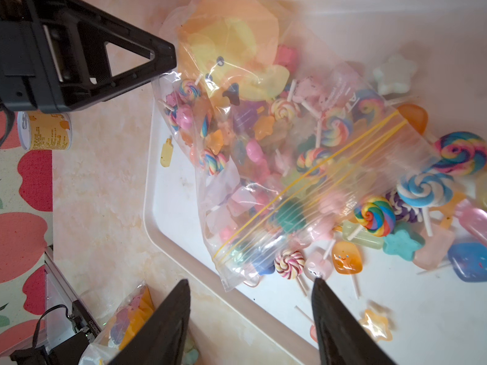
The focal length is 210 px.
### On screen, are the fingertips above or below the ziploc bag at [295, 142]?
below

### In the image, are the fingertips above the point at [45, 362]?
yes

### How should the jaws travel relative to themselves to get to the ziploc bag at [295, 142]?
1.4 in to the right, 1.5 in up, 3.5 in forward

